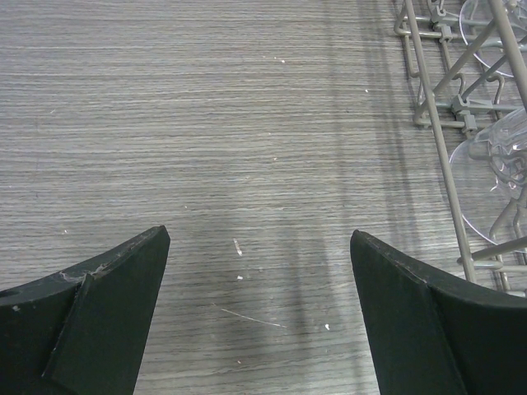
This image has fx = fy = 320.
Input: How far is the rack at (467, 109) in front of your fingers, counting only the direction they point (m)? Digits only.
Output: 0.120
